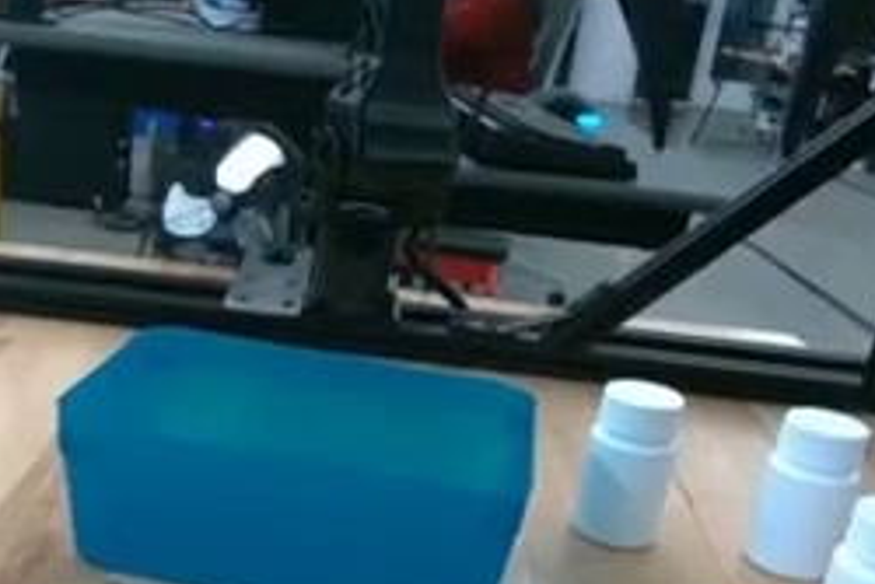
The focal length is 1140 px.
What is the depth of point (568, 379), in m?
0.781
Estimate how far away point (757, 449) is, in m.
0.685
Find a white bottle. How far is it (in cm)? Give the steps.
Position in the image: (642, 410)
Opposite edges: (612, 546), (645, 382)
Size in pixels = sqrt((645 - 612)**2 + (546 - 382)**2) = 167 px
Real size ~ 8.2 cm
Depth = focal length * real size / size in pixels = 1140 * 8.2 / 167 = 56.0 cm
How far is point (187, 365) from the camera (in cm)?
52.7
